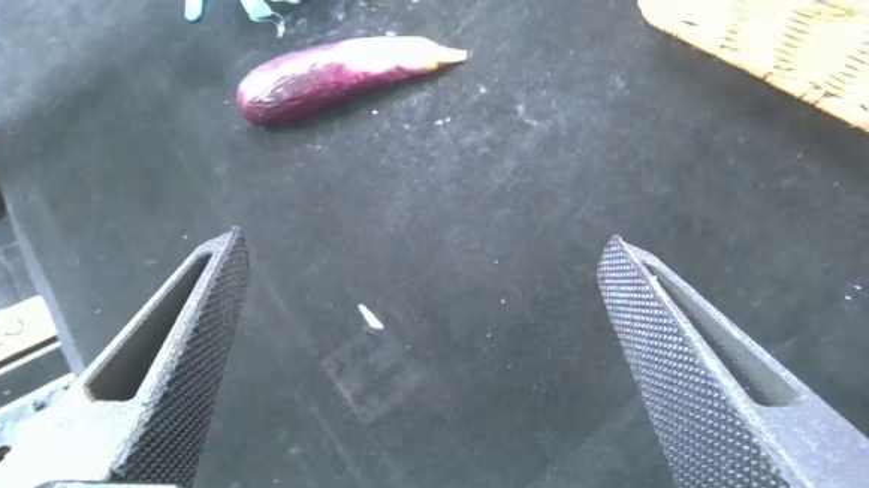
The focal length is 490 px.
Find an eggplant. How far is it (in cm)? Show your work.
Position in the image: (338, 75)
Edge pixels: (238, 105), (429, 39)
Apparent size = √((429 − 238)² + (105 − 39)²) = 202 px
Real size ≈ 15.0 cm
Distance from the camera = focal length × real size / apparent size = 490 × 15.0 / 202 = 36.4 cm
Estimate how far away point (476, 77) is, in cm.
35.0
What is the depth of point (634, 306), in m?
0.116
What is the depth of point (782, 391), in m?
0.086
